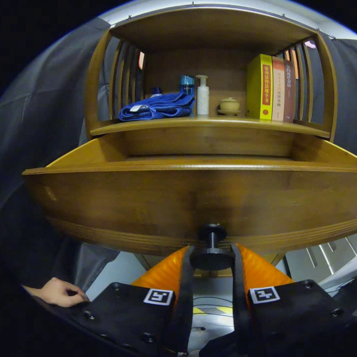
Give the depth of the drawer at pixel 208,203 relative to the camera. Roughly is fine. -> 6 inches.
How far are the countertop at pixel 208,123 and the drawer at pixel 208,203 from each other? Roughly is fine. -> Roughly 8 inches in a straight line.
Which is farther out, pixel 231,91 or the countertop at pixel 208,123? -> Pixel 231,91 is the farther one.
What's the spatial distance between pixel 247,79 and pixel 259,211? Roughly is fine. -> Just about 26 inches.
